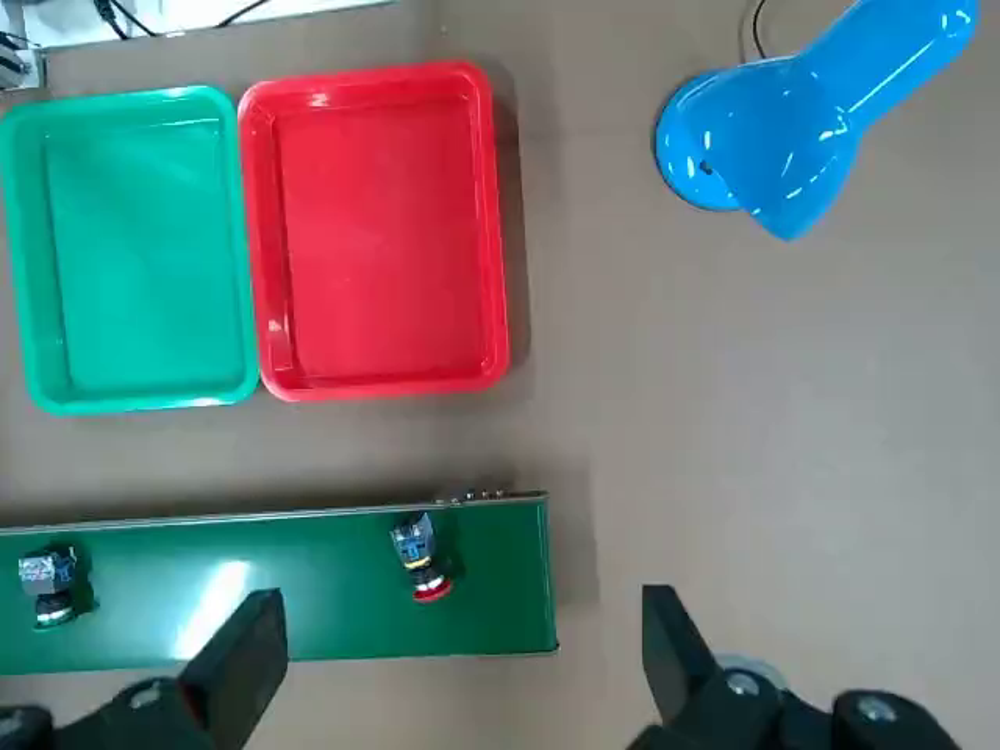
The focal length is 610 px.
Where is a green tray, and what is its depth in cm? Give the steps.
Pixel: (122, 196)
Edges: (113, 95), (141, 408)
Apparent size = √((141 - 113)² + (408 - 95)²) = 314 px
Actual size ≈ 32.8 cm
Depth = focal length · actual size / apparent size = 610 · 32.8 / 314 = 63.7 cm
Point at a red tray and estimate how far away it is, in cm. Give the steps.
Pixel: (372, 203)
Edges: (362, 73), (385, 394)
Apparent size = √((385 - 362)² + (394 - 73)²) = 322 px
Actual size ≈ 32.6 cm
Depth = focal length · actual size / apparent size = 610 · 32.6 / 322 = 61.8 cm
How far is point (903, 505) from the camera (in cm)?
62.8
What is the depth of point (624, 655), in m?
0.66
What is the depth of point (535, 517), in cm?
58.7
